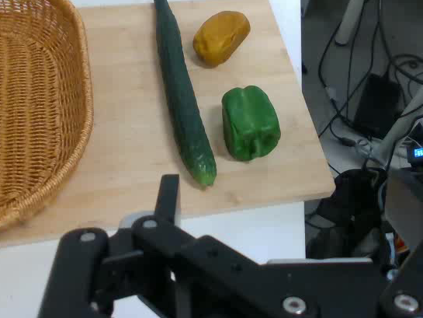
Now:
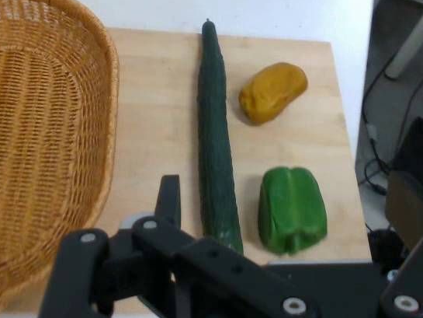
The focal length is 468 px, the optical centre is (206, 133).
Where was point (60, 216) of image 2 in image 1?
[55, 157]
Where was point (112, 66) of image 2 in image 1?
[79, 28]
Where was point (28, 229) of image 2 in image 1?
[29, 171]
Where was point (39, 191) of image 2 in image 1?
[33, 141]
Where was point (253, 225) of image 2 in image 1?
[221, 143]
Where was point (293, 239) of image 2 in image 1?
[255, 144]
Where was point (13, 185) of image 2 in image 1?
[10, 140]
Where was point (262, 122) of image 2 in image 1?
[217, 64]
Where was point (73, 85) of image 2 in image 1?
[48, 57]
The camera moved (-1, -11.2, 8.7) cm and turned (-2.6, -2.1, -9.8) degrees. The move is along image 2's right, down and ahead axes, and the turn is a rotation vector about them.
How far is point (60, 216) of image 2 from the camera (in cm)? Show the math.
Match in image 1: (55, 157)
Lens distortion: small
Corrected for the turn = (55, 157) rotated by (2.6, 2.1, 9.8) degrees = (74, 111)
Parallax in y = 111 - 216 = -105 px
Pixels from centre = 111 - 133 = -22 px
Depth = (focal length * move down - pixels from centre * move ahead) / parallax = (468 * (-11.2) - (-22) * 8.7) / (-105) = (-5241.6 - (-191.4)) / (-105) = -5050.2 / (-105) = 48.1 cm
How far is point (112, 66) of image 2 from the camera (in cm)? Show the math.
Match in image 1: (79, 28)
Lens distortion: small
Corrected for the turn = (79, 28) rotated by (2.6, 2.1, 9.8) degrees = (117, -12)
Parallax in y = -12 - 66 = -78 px
Pixels from centre = -12 - 133 = -145 px
Depth = (focal length * move down - pixels from centre * move ahead) / parallax = (468 * (-11.2) - (-145) * 8.7) / (-78) = (-5241.6 - (-1261.5)) / (-78) = -3980.1 / (-78) = 51.0 cm
